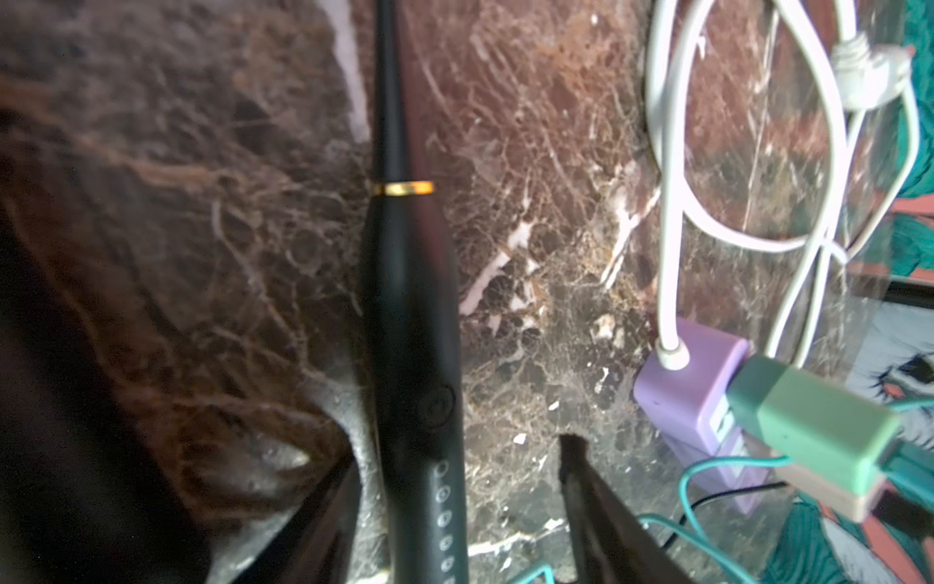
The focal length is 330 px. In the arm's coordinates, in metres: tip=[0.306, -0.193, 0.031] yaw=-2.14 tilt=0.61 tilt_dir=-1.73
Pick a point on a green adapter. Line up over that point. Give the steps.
Green adapter: pixel (825, 427)
Where the gripper would land: (459, 468)
Offset right in the picture ≈ 0.135 m
Offset up in the picture ≈ -0.009 m (measured parallel to the ground, though from here the point appears above the landing spot)
Picture right, in the arm's axes = (cos(yaw), sin(yaw)) = (cos(-2.14), sin(-2.14)) = (-0.539, -0.842)
Picture up, in the arm's axes = (-sin(yaw), cos(yaw)) = (0.842, -0.539)
Move = offset right * picture right + offset up * picture up = 0.135 * (-0.539, -0.842) + (-0.009) * (0.842, -0.539) = (-0.080, -0.109) m
New position = tip + move = (0.306, -0.193) + (-0.080, -0.109) = (0.226, -0.302) m
Length of the move = sqrt((-0.080)^2 + (-0.109)^2) = 0.135 m
Lined up before the move (within 0.02 m)? 0.135 >= 0.02, so no
